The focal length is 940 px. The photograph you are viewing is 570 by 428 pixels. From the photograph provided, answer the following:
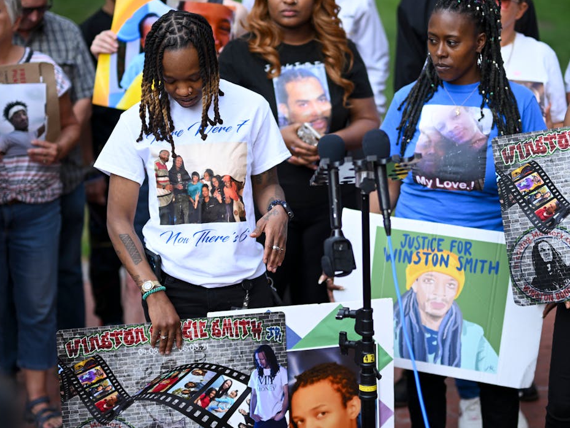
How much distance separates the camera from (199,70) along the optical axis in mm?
3374

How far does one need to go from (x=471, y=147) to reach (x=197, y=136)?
112 cm

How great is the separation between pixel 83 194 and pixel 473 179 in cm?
253

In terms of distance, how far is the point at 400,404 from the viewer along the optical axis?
5116 mm

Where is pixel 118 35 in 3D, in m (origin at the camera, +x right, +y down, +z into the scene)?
(-0.88, -0.94, 5.04)

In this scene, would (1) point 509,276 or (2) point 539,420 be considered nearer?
(1) point 509,276

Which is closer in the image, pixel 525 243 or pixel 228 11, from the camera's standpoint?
pixel 525 243

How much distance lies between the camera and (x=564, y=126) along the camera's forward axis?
3482 millimetres

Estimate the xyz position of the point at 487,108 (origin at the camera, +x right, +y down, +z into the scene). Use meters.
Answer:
(0.82, -0.42, 3.78)

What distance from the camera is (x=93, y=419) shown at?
131 inches

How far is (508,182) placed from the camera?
3.48 meters

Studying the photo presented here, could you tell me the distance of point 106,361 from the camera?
3.32 m

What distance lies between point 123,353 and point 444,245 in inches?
53.2

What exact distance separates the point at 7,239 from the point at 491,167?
8.33 ft

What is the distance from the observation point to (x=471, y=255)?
3.81 meters

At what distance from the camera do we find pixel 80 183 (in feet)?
17.7

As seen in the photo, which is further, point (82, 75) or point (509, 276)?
point (82, 75)

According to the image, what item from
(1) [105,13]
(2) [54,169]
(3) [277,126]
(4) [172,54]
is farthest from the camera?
(1) [105,13]

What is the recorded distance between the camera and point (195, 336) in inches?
132

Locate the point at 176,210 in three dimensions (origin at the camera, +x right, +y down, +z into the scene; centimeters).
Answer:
(-39, -1, 342)

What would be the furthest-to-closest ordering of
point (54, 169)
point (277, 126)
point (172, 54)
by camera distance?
point (54, 169) → point (277, 126) → point (172, 54)

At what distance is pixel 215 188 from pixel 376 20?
97.1 inches

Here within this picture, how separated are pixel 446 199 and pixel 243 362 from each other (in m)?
1.11
